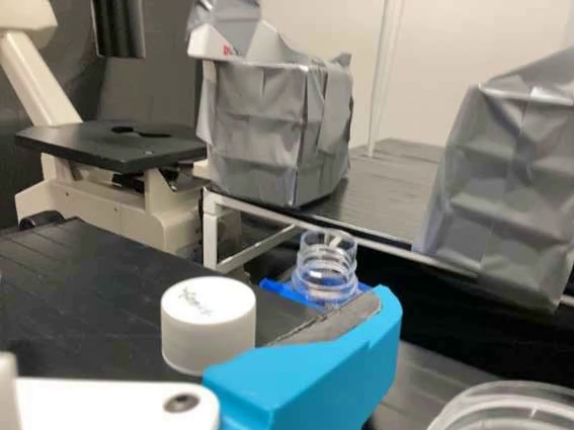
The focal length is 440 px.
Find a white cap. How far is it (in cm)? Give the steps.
Location: (208, 311)
Edges: (161, 325), (254, 325)
Apparent span = 254 - 161 = 93 px
Real span ≈ 3.7 cm
Distance = focal length × real span / apparent span = 440 × 3.7 / 93 = 17.5 cm
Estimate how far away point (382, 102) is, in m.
0.290
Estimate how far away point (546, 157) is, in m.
0.248
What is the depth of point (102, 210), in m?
0.470
